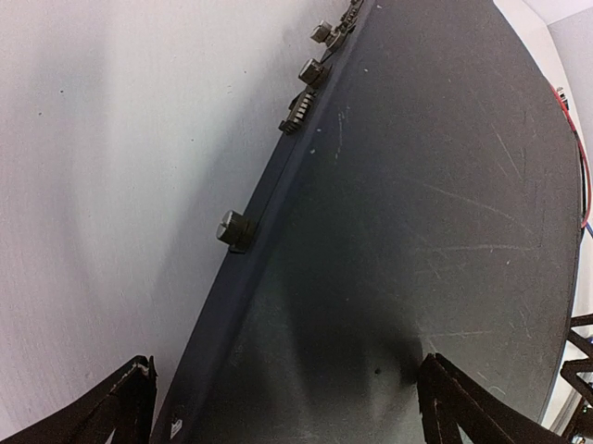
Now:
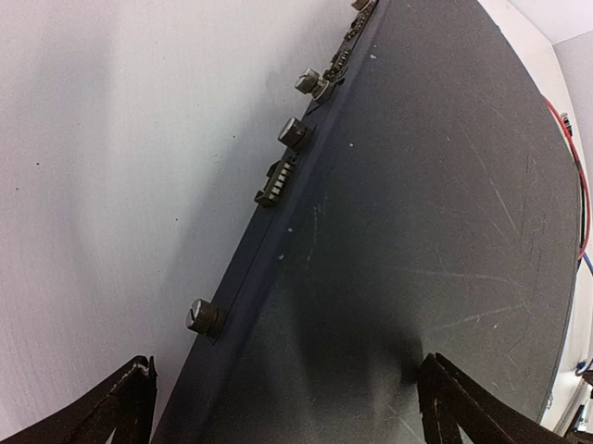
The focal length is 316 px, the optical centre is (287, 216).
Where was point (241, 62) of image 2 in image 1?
[260, 18]
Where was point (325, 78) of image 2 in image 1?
[336, 31]
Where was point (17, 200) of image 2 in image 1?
[48, 131]
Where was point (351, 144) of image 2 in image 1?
[366, 70]
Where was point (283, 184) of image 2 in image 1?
[306, 110]
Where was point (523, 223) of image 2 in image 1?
[525, 170]
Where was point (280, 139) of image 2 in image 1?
[300, 78]
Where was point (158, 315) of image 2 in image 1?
[184, 240]
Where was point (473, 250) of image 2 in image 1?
[481, 182]
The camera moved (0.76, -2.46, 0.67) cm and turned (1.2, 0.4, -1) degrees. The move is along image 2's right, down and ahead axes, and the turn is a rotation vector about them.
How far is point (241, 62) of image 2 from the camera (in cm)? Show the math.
Match in image 1: (260, 18)
Lens distortion: too large to triangulate
Depth ≈ 12.2 cm
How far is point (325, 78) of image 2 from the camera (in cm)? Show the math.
Match in image 1: (336, 31)
Lens distortion: too large to triangulate
Depth ≈ 12.2 cm
